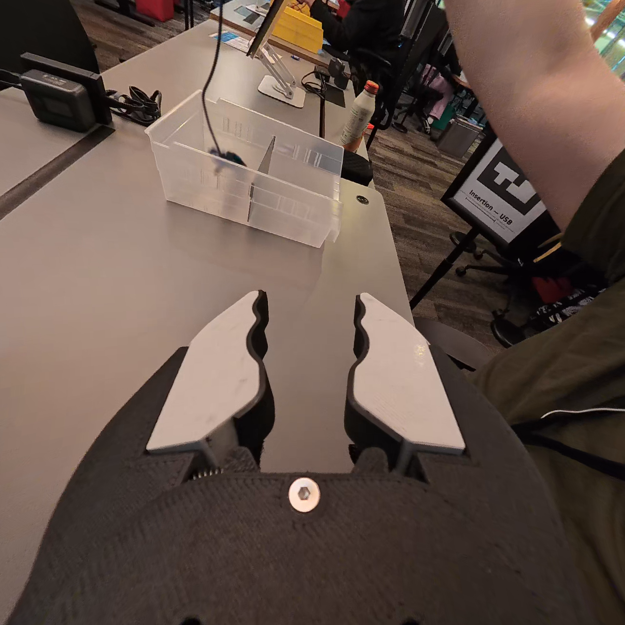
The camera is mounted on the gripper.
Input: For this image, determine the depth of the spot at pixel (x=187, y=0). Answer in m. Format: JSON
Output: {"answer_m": 2.247}
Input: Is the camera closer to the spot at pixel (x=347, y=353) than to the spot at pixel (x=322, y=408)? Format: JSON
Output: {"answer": false}
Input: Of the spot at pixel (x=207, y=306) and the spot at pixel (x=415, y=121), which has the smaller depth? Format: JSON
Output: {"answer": "spot at pixel (x=207, y=306)"}
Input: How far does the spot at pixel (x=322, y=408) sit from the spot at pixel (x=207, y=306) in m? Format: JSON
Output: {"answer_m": 0.192}
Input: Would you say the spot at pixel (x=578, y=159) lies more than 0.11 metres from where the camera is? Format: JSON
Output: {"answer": true}
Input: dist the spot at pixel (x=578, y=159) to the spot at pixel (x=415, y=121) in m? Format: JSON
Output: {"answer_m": 4.942}
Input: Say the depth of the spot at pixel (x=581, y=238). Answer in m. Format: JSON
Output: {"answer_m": 0.298}
